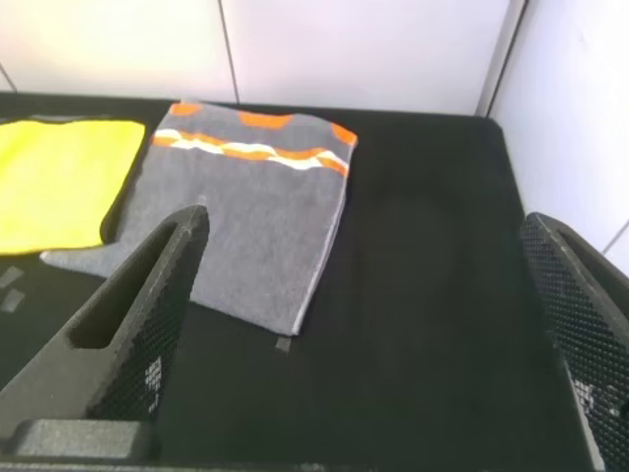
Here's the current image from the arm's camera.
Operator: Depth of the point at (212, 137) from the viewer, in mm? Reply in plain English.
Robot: 661 millimeters, roughly.
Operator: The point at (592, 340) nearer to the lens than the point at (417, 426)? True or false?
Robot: true
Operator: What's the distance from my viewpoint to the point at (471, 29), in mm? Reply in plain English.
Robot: I'd estimate 614 millimeters.
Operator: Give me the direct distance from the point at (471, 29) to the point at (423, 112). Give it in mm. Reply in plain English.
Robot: Around 147 millimeters, point to point.
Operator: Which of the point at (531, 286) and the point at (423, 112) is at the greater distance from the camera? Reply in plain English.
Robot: The point at (423, 112), I'd say.
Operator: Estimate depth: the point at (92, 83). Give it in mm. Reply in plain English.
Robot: It's about 744 millimeters away.
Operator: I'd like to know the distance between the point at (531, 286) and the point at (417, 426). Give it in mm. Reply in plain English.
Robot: Straight line: 216 millimeters.
